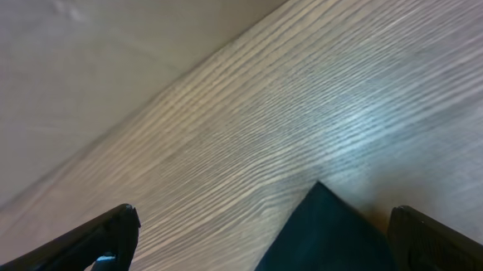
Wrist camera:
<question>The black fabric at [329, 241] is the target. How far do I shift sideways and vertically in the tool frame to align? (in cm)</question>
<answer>5.4 cm right / 11.0 cm down</answer>
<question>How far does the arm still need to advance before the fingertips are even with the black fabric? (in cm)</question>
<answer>8.7 cm</answer>
